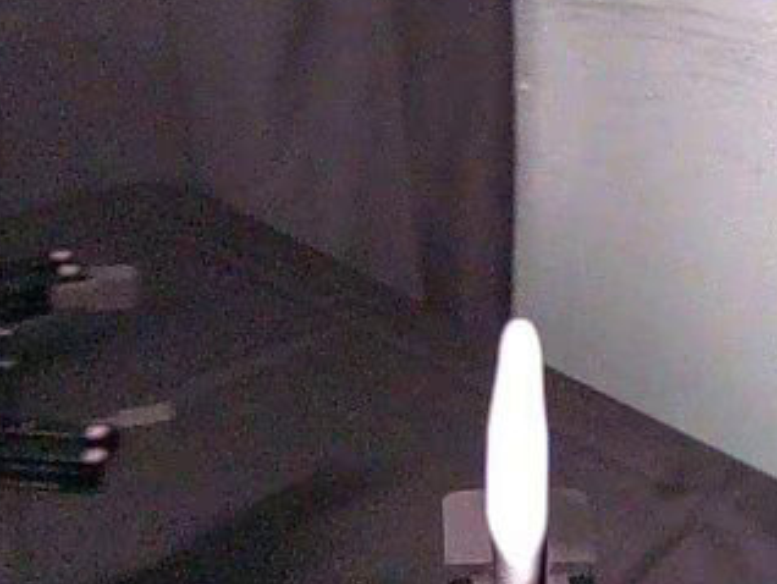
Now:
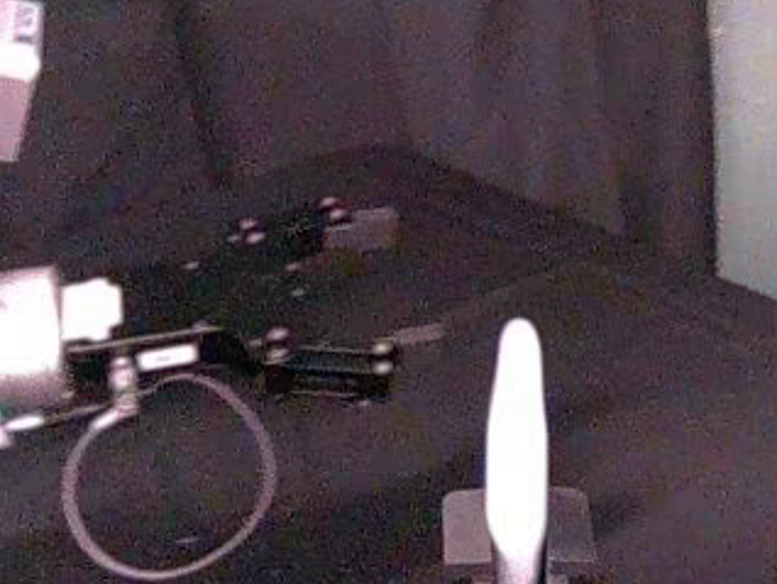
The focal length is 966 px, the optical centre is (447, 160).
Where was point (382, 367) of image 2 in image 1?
[94, 455]
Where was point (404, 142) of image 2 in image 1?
[191, 181]
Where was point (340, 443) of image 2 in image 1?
[59, 530]
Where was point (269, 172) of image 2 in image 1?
[36, 206]
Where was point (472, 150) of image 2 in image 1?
[265, 193]
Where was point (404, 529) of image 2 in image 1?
out of view
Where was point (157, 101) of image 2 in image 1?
out of view
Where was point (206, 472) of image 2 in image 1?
out of view
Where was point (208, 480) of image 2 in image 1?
out of view
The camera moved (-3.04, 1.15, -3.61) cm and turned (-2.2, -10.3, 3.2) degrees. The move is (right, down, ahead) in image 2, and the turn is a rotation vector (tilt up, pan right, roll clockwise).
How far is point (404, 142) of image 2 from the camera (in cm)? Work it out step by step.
Same point in image 1: (191, 181)
Lens distortion: small
With the camera's turn undone = (191, 181) rotated by (2.2, 10.3, -3.2) degrees = (371, 153)
Shift in x = 371 - 404 = -33 px
Pixels from centre = 371 - 447 = -76 px
Depth = (focal length × move right - pixels from centre × move ahead) / shift = (966 × (-3.04) - (-76) × (-3.61)) / (-33) = (-2936.64 - 274.36) / (-33) = -3211 / (-33) = 97.3 cm
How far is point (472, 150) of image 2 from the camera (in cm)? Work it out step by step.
Same point in image 1: (265, 193)
Lens distortion: small
With the camera's turn undone = (265, 193) rotated by (2.2, 10.3, -3.2) degrees = (442, 161)
Shift in x = 442 - 472 = -30 px
Pixels from centre = 442 - 447 = -5 px
Depth = (focal length × move right - pixels from centre × move ahead) / shift = (966 × (-3.04) - (-5) × (-3.61)) / (-30) = (-2936.64 - 18.05) / (-30) = -2954.69 / (-30) = 98.5 cm
